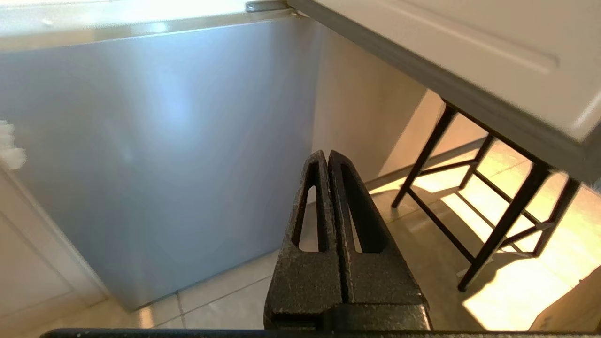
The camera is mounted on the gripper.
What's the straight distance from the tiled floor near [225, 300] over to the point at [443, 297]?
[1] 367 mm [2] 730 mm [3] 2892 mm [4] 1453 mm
2

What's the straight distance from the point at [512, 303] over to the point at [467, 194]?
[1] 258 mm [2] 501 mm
2

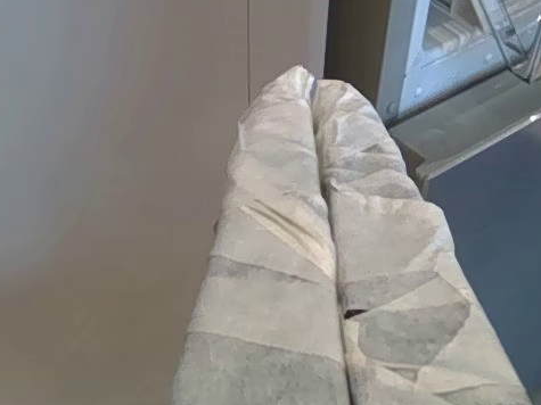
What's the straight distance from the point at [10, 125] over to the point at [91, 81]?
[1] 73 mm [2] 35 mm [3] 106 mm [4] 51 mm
4

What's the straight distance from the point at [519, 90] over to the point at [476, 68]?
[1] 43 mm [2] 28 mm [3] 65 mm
1

